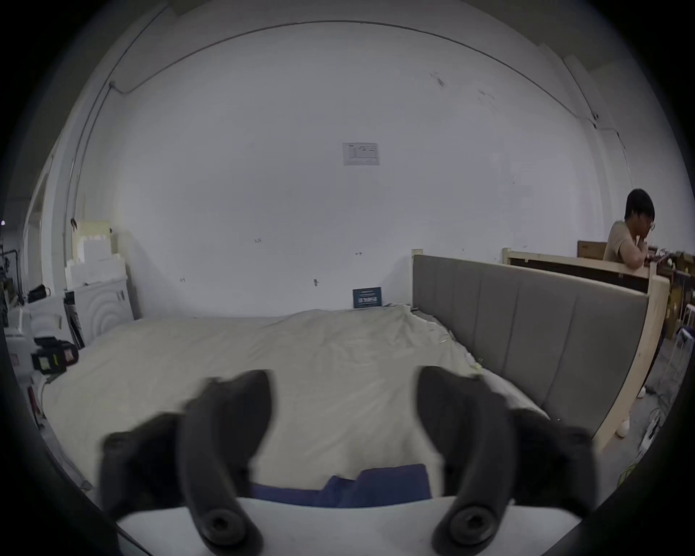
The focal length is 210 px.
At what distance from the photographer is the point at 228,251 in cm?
115.8

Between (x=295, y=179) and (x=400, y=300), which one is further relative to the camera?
(x=400, y=300)

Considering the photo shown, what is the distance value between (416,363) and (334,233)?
0.87 m

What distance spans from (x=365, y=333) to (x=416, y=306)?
1.377 ft

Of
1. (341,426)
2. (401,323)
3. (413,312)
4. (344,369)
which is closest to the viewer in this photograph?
(341,426)

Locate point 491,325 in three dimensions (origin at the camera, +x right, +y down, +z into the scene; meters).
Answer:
(0.405, 0.134, 0.480)

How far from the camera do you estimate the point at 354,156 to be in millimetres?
1134

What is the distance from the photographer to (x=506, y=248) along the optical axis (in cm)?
128.1

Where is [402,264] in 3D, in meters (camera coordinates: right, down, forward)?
(0.345, -0.086, 1.259)

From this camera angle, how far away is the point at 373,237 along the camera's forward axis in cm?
122.0

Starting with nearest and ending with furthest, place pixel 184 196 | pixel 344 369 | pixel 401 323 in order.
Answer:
pixel 344 369 < pixel 401 323 < pixel 184 196

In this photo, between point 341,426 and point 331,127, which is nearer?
point 341,426

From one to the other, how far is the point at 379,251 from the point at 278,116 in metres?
1.14

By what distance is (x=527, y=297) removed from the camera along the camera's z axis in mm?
346

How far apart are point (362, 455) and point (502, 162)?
2.01 m

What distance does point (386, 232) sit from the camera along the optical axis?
122.2cm

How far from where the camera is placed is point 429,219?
1230mm

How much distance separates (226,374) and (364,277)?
91.7cm

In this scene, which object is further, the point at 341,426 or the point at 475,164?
the point at 475,164

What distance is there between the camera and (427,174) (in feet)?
3.88

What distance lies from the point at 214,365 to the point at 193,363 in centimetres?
10.3

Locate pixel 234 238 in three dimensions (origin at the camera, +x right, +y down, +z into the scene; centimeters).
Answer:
(-70.7, -24.9, 115.1)

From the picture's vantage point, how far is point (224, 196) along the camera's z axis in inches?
43.41
